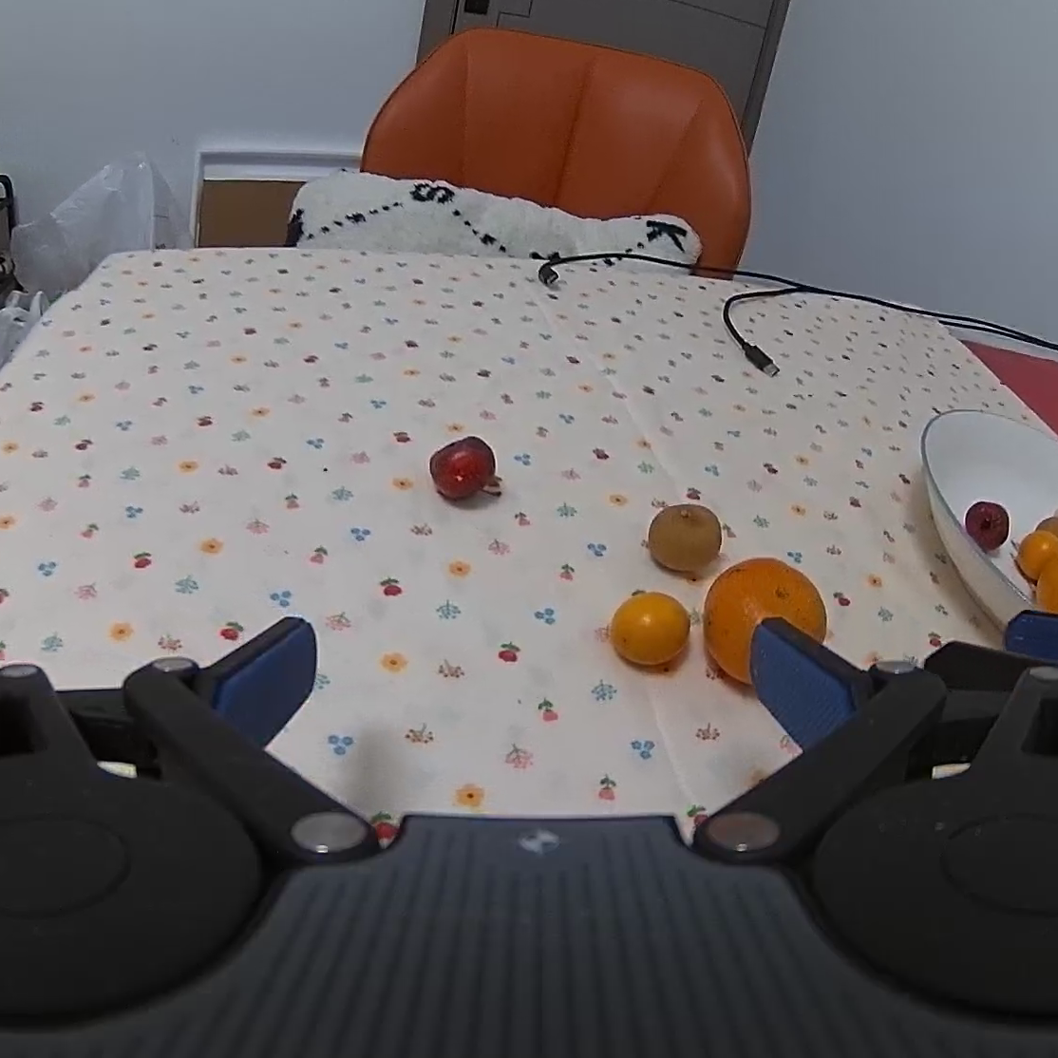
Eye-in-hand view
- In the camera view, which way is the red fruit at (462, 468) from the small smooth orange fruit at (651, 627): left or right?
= left
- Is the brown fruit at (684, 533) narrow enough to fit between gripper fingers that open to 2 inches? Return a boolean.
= true
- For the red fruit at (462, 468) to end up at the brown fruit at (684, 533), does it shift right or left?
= right
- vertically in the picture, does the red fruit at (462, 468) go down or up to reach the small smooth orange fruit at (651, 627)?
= down
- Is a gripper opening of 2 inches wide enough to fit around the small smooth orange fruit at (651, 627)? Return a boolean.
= true
